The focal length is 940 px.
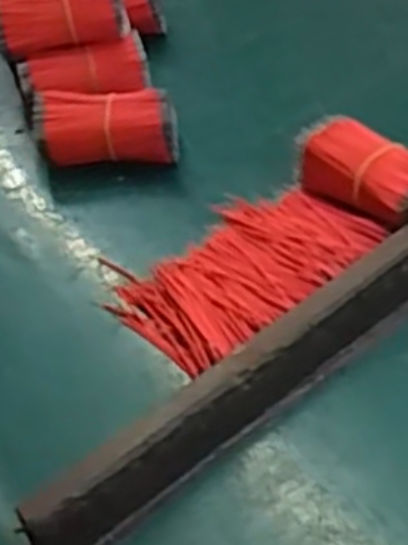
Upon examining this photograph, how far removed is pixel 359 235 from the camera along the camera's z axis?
0.42 meters

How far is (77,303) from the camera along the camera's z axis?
1.376 ft

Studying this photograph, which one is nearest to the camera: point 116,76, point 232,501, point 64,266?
point 232,501

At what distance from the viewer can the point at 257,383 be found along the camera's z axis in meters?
0.35

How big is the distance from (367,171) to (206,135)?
0.12m

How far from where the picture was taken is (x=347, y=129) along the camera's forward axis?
0.43 metres

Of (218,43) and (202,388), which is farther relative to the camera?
(218,43)

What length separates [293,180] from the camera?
0.46 metres

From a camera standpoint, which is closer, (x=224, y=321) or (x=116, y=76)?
(x=224, y=321)

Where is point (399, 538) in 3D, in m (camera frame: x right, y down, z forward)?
(0.066, 0.089, 0.314)

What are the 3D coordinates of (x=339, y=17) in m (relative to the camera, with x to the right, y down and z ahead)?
(0.086, -0.163, 0.588)

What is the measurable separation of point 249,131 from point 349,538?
242 millimetres

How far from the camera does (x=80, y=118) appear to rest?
47.6cm

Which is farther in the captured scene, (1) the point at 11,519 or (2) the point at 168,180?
(2) the point at 168,180

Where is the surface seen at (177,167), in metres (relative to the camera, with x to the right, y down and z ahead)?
(-0.013, -0.054, 0.475)

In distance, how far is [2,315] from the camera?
0.42 meters

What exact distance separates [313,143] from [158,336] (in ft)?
0.38

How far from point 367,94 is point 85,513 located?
302 mm

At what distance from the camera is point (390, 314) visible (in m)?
0.39

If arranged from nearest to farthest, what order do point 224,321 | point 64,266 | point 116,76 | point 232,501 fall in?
1. point 232,501
2. point 224,321
3. point 64,266
4. point 116,76

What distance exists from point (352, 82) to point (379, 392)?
0.23 metres

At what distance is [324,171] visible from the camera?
1.424 feet

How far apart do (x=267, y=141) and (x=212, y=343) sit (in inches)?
5.67
